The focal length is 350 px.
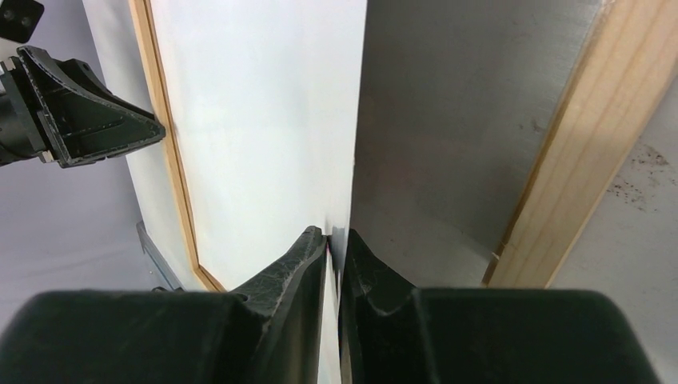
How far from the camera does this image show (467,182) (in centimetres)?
13.0

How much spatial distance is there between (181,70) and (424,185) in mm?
232

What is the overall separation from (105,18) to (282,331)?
0.487m

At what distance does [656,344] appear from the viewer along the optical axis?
0.343 ft

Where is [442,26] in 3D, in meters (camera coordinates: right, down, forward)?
(0.036, -0.055, 0.116)

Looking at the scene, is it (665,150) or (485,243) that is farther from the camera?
(485,243)

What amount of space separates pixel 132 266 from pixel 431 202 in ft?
2.689

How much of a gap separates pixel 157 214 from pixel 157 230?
0.054 meters

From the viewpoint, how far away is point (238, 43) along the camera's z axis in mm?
206

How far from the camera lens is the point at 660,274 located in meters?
0.098

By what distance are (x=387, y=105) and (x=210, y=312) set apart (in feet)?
0.408

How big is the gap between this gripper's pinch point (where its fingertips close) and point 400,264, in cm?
4.6

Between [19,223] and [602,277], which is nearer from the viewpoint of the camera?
[602,277]

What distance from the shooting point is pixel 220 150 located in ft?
0.913

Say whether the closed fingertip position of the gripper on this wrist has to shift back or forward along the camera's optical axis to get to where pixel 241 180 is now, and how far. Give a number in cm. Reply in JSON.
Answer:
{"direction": "forward", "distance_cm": 11.7}

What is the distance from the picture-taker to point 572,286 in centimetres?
11.9

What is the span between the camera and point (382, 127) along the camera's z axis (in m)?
0.151

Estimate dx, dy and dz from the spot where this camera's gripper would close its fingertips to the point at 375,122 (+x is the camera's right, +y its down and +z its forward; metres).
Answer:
(0.020, -0.048, 0.004)

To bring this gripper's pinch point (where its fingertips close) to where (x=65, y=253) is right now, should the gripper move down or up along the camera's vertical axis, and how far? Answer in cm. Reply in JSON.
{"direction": "down", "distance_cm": 9.9}

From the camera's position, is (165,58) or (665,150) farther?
(165,58)

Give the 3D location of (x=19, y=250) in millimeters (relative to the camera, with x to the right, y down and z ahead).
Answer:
(-546, 102, 591)

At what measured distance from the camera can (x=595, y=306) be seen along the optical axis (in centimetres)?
3.3

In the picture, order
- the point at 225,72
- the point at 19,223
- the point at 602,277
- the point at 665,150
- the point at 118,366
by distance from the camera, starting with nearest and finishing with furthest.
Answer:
the point at 118,366
the point at 665,150
the point at 602,277
the point at 225,72
the point at 19,223

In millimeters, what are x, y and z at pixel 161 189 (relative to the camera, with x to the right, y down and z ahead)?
(-247, -3, 487)

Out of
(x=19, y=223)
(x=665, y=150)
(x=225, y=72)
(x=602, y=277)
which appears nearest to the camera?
(x=665, y=150)

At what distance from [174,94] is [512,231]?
0.296 metres

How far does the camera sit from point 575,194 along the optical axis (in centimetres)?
9.1
